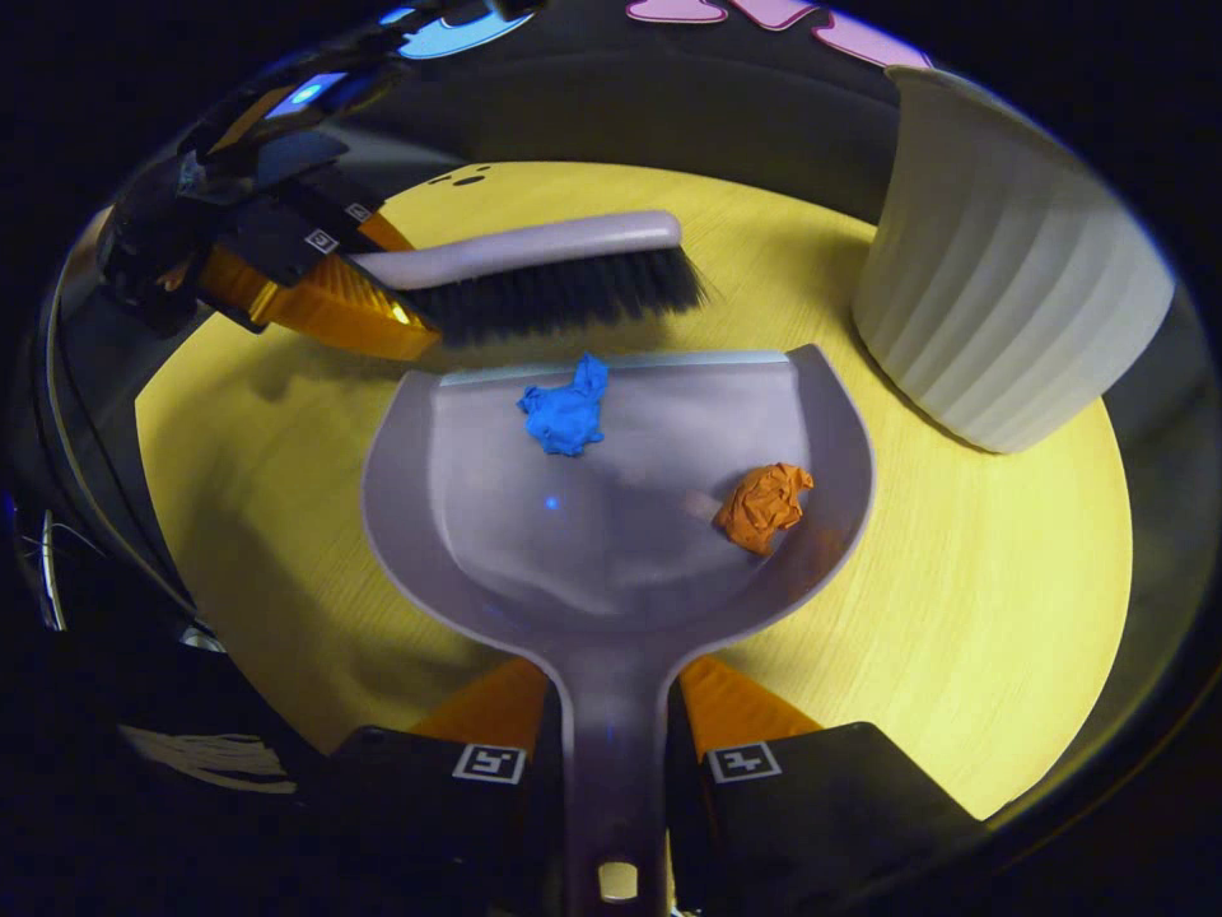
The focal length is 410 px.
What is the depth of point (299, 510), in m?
0.17
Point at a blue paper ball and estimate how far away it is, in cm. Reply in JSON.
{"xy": [564, 410], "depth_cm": 18.0}
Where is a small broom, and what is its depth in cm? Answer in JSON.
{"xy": [540, 270], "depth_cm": 13.7}
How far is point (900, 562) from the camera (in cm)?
13.7
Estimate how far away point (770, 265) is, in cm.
26.0
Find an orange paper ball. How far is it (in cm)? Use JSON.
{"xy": [764, 506], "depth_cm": 15.0}
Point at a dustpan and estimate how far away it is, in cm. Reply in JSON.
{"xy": [504, 508], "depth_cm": 17.3}
